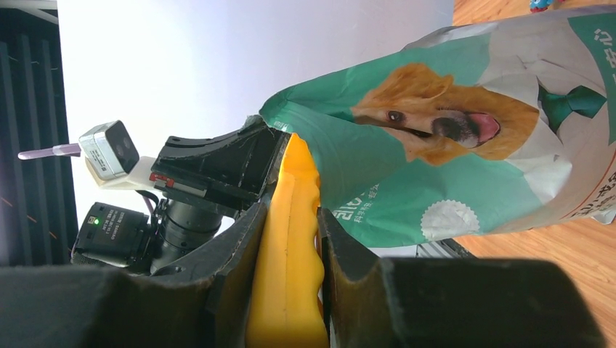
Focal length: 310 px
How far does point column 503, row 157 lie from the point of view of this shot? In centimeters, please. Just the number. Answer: 22.3
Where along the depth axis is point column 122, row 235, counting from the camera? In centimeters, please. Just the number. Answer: 30.4
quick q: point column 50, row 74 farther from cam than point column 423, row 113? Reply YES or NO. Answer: YES
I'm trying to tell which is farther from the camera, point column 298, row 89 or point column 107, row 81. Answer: point column 107, row 81
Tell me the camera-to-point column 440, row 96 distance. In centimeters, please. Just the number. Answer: 21.9
